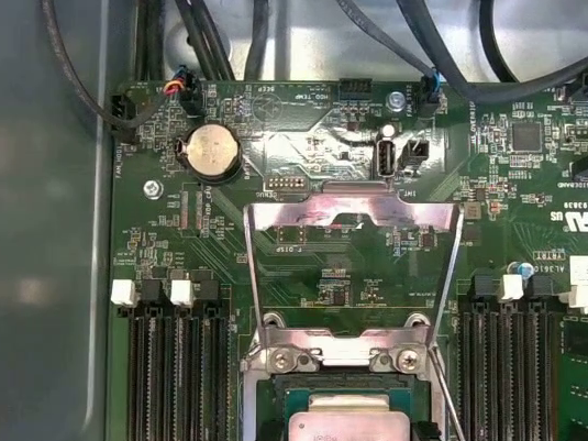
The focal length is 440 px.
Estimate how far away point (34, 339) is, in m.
0.128
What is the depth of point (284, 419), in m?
0.156
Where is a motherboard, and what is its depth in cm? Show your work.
Position in the image: (552, 323)
Edges: (391, 423), (398, 83)
Apparent size = sqrt((398 - 391)**2 + (423 - 83)**2) = 340 px
Real size ~ 12.9 cm
Depth = focal length * real size / apparent size = 440 * 12.9 / 340 = 16.7 cm
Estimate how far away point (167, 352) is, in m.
0.163
